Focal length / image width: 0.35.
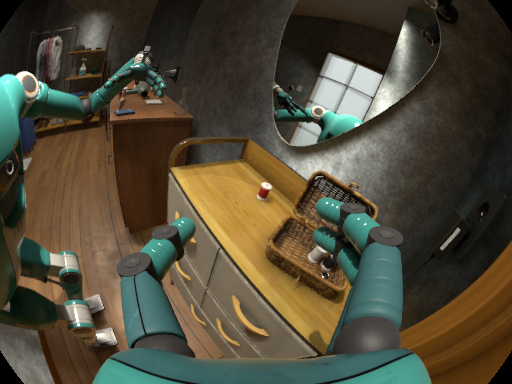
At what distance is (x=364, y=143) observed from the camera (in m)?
0.37

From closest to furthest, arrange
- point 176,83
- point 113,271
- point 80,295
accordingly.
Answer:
point 80,295 → point 113,271 → point 176,83

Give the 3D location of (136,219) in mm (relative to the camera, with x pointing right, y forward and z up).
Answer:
(-790, 1011, -182)

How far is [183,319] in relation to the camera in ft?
2.49

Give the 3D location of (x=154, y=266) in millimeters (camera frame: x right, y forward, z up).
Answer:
(-52, 77, -38)

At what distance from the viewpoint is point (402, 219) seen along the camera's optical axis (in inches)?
12.83

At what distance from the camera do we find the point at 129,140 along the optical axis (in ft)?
2.31

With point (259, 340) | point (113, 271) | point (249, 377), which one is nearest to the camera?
point (249, 377)

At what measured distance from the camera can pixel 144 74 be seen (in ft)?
1.23

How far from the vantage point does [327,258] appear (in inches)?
13.51

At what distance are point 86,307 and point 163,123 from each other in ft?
2.83

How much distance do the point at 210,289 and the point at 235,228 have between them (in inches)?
8.33

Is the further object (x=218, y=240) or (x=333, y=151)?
(x=333, y=151)

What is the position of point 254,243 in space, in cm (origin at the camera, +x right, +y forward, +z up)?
(-0.3, 35.8, -10.4)

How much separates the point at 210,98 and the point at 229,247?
2.328ft

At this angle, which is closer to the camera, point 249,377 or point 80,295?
point 249,377

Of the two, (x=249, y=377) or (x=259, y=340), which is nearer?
(x=249, y=377)

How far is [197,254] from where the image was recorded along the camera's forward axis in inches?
16.97

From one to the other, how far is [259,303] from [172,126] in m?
0.88

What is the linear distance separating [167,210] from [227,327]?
419 millimetres

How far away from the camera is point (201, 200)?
1.328ft

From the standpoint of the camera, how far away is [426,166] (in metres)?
0.27

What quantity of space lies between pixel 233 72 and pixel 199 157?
468mm
